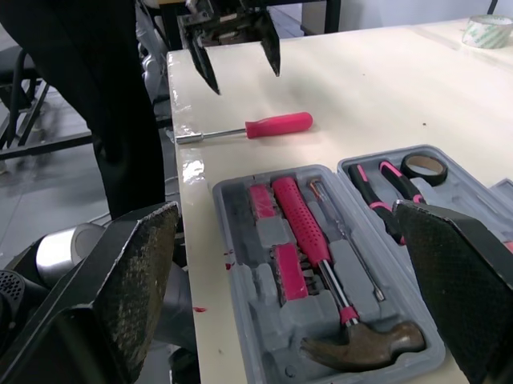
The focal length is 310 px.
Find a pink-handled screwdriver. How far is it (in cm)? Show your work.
Location: (292, 123)
Endpoints: (177, 142), (312, 120)
Size in pixels = sqrt((312 - 177)^2 + (142 - 120)^2) = 137 px
Actual size: about 17.2 cm
Depth = focal length * actual size / size in pixels = 310 * 17.2 / 137 = 38.9 cm
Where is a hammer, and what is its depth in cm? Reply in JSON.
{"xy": [371, 350], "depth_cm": 18.7}
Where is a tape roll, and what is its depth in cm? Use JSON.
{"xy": [489, 31], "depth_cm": 56.3}
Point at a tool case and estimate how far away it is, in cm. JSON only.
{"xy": [273, 323], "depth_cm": 20.7}
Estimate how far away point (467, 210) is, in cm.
26.9
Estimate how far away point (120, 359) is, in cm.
6.1
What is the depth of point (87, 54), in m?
0.592
